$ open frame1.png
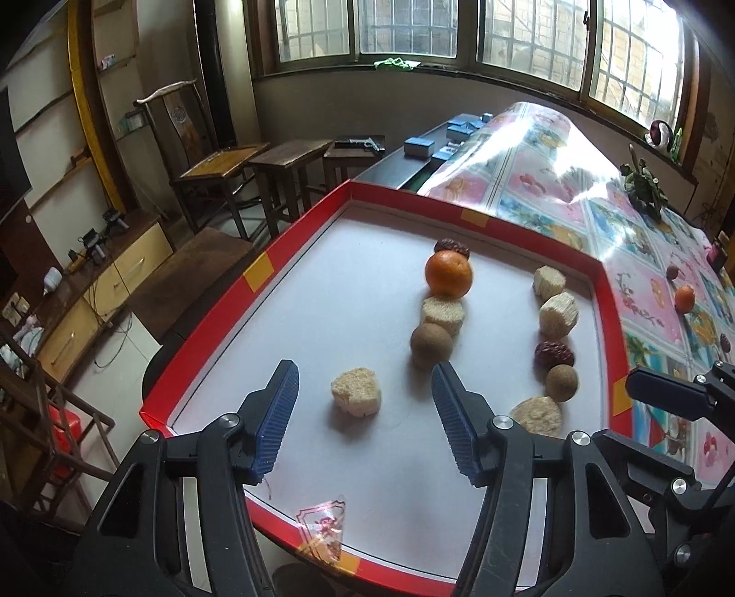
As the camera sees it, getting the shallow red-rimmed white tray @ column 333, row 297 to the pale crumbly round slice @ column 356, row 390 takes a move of 0.02 metres right, 0.05 metres down and 0.06 metres back.
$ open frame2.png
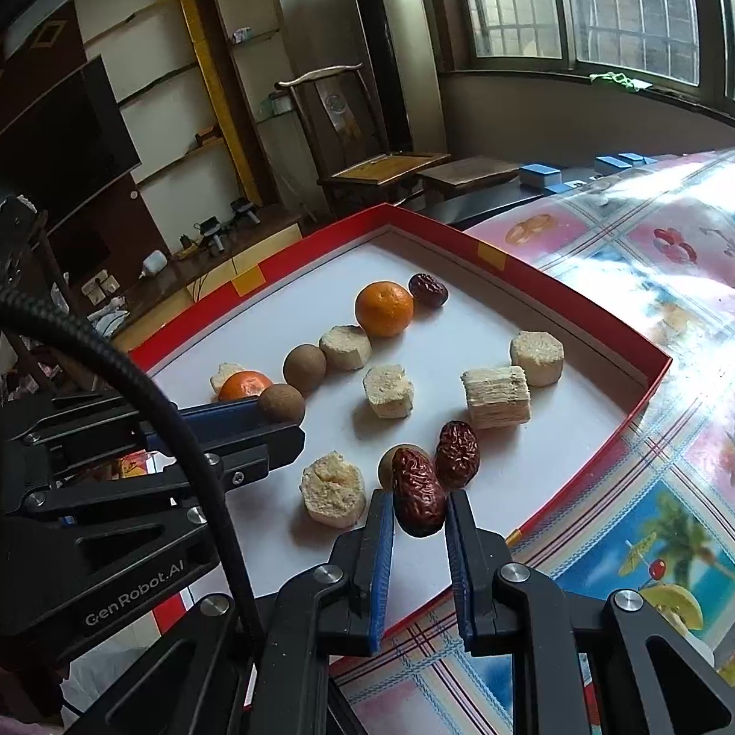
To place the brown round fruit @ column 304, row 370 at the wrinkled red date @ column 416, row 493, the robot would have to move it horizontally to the right in the image.
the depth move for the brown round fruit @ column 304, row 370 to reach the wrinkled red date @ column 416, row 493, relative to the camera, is closer
